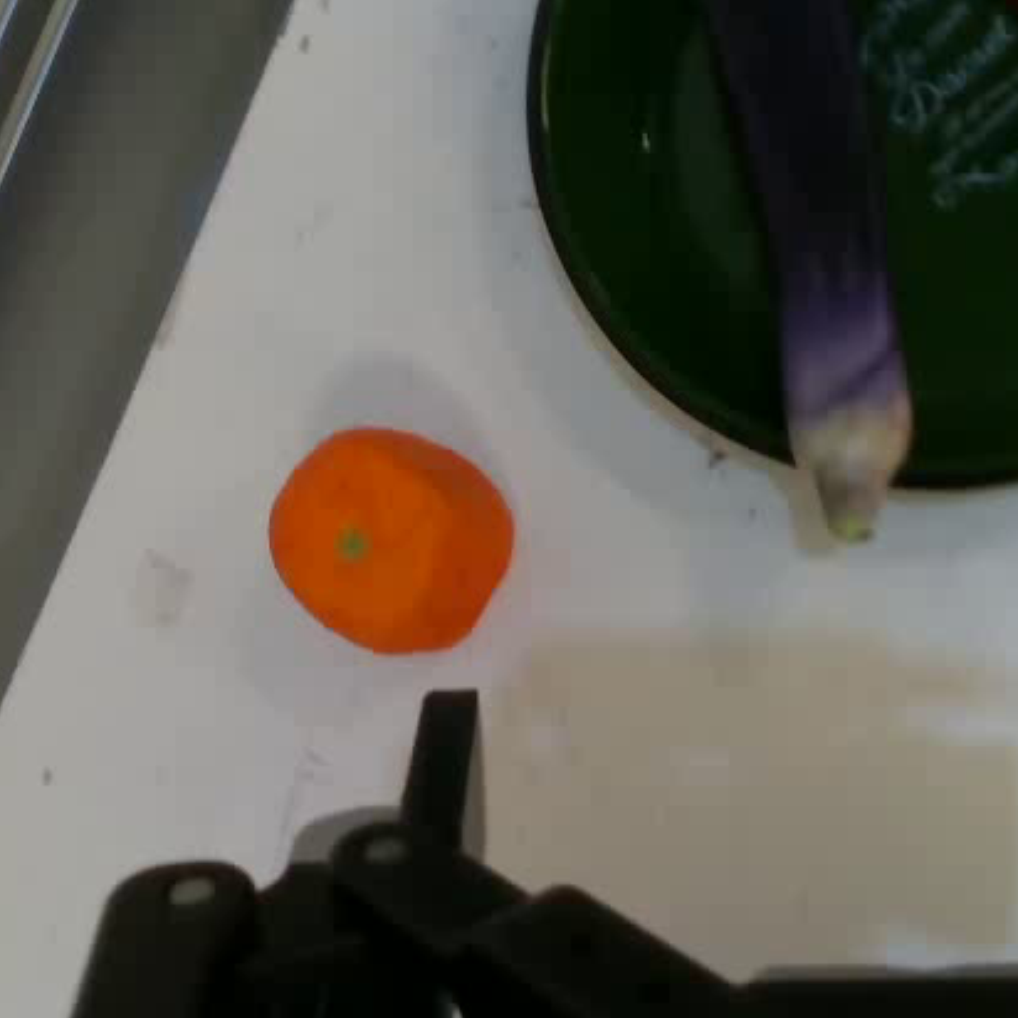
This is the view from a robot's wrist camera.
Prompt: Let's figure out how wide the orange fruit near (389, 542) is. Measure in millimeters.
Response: 66 millimeters

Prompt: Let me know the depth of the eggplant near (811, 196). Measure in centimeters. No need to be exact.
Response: 40 centimeters

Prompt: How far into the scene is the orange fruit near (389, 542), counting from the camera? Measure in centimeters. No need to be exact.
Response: 40 centimeters

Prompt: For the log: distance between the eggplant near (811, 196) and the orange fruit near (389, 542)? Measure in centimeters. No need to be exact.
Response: 14 centimeters

